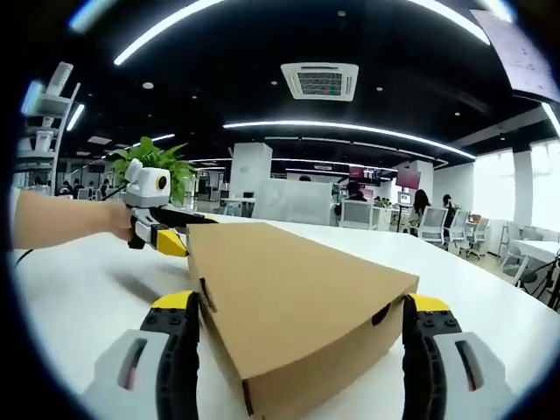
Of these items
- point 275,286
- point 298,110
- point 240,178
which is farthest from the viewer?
point 240,178

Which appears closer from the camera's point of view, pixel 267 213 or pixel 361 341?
pixel 361 341

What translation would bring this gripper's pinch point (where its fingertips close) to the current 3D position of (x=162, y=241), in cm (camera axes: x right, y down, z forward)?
(-16.7, -2.3, 4.9)

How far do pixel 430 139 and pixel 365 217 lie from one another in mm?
3148

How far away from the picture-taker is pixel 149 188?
21.5cm

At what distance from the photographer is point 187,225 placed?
0.825 ft

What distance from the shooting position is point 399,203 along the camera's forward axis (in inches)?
120.63

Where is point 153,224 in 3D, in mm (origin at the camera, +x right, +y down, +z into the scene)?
(-178, 14, 185)

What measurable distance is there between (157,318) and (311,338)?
7.5 cm

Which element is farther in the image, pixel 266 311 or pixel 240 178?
pixel 240 178

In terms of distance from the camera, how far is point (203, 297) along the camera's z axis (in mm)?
92

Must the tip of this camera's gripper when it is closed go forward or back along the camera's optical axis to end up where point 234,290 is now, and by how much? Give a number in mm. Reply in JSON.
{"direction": "back", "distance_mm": 31}

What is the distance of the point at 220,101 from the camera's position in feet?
9.199

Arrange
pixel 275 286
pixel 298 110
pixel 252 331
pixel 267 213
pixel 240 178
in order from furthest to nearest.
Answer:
pixel 240 178
pixel 298 110
pixel 267 213
pixel 275 286
pixel 252 331

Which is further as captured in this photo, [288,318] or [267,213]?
[267,213]

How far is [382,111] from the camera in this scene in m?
2.745

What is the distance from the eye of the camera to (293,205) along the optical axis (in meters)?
1.073

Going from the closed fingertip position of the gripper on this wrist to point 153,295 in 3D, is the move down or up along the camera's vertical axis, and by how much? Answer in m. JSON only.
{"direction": "down", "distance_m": 0.066}

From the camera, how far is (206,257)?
139 mm

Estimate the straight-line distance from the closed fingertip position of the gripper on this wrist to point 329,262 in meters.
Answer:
0.038

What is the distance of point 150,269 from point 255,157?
497.2 cm

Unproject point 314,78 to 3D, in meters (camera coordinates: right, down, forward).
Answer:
(0.281, -1.773, 1.926)

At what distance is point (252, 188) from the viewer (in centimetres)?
488.8

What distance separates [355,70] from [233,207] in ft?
11.942

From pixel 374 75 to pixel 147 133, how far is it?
5.500 meters

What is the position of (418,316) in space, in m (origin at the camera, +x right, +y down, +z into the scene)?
(0.065, 0.053, 0.067)

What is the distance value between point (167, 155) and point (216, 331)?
0.686 m
